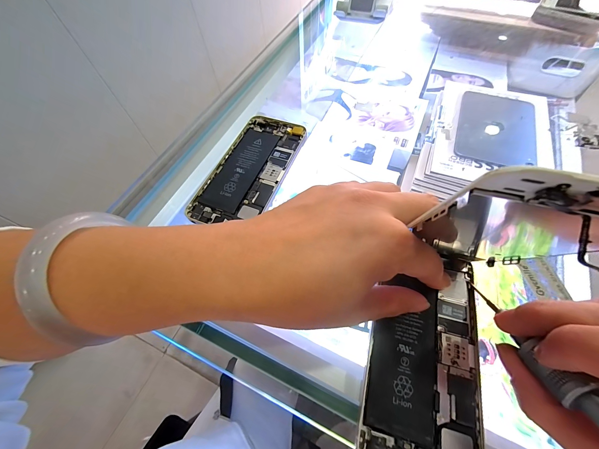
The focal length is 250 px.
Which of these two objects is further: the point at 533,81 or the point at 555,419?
the point at 533,81

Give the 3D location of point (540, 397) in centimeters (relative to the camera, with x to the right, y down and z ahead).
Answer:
(10.5, 7.5, 11.0)

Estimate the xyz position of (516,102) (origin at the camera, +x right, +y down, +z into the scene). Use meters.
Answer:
(0.429, -0.241, 0.501)

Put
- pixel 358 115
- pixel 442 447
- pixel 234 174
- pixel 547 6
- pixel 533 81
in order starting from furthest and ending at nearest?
1. pixel 533 81
2. pixel 358 115
3. pixel 547 6
4. pixel 234 174
5. pixel 442 447

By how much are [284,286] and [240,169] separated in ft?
0.457

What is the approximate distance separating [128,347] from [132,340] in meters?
0.025

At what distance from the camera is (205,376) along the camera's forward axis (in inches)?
36.97

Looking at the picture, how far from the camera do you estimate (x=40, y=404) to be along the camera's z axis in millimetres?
838

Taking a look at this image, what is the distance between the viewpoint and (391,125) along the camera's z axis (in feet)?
1.829

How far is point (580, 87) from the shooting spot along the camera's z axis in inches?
24.47

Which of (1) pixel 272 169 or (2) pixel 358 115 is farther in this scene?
(2) pixel 358 115

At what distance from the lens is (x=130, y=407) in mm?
900

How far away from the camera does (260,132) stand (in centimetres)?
24.1

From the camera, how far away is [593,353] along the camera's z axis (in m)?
0.084

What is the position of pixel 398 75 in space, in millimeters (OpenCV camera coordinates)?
(254, -383, 653)

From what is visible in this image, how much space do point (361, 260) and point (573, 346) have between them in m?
0.077

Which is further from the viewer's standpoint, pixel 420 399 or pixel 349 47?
pixel 349 47

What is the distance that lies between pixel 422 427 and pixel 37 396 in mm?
1263

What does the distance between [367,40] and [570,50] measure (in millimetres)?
472

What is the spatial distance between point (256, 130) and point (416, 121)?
1.504 ft

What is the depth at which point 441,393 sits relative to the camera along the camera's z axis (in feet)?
0.440

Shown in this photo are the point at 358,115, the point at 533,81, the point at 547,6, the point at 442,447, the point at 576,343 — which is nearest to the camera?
the point at 576,343

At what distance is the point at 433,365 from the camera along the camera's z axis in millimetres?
140
